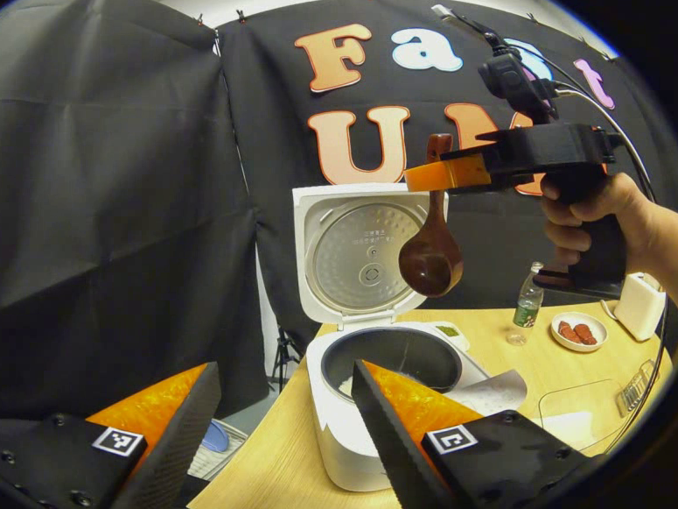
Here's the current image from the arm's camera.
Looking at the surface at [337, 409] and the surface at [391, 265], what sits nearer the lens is the surface at [337, 409].
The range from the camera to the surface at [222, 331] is 82.8 centimeters.
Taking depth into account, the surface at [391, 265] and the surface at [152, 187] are 56.7 centimeters apart.
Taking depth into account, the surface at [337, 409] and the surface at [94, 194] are 59.7 centimeters apart.
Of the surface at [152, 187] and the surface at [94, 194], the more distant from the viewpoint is the surface at [152, 187].
